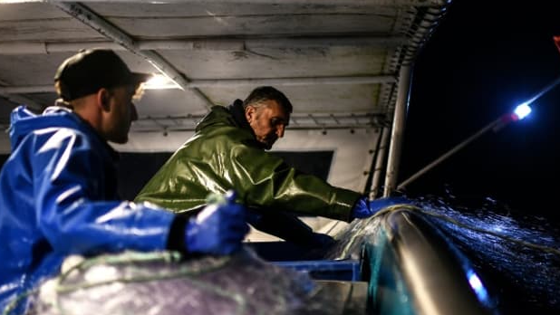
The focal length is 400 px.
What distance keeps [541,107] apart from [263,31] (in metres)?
43.2

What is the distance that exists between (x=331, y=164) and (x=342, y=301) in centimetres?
522

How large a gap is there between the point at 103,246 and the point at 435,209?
224 cm

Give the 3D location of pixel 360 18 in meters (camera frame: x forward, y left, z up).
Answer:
(3.59, -0.71, 1.24)

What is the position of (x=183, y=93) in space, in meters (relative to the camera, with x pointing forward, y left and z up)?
(5.73, 1.38, 0.91)

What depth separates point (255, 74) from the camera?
4968 millimetres

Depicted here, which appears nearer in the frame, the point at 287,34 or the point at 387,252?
the point at 387,252

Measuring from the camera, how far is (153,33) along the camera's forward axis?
12.7 ft

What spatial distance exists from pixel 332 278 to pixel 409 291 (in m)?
0.79

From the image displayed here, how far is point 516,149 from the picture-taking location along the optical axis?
36.2 metres

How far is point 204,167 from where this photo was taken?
268 centimetres

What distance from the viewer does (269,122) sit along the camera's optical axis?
3260mm

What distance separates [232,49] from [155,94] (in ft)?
7.05

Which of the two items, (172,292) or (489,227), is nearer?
(172,292)

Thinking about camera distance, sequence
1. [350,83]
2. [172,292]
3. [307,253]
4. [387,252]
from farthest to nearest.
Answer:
[350,83] > [307,253] > [387,252] > [172,292]

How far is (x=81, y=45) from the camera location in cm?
413

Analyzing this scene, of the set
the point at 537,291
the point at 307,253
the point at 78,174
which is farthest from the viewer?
the point at 307,253

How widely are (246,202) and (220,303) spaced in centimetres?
152

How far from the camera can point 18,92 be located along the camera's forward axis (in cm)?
548

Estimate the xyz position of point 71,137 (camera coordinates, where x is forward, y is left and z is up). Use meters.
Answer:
(1.38, 0.72, 0.07)

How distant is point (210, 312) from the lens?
104 cm

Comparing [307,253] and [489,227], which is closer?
[489,227]

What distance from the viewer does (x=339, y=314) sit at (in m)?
1.30
